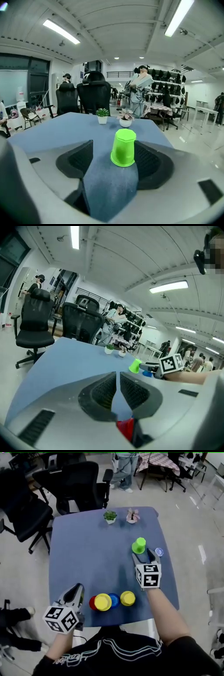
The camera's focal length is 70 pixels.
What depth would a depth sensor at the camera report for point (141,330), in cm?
~308 centimetres.

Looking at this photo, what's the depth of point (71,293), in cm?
~531 centimetres.

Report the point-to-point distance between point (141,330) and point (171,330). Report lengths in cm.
~304 centimetres.

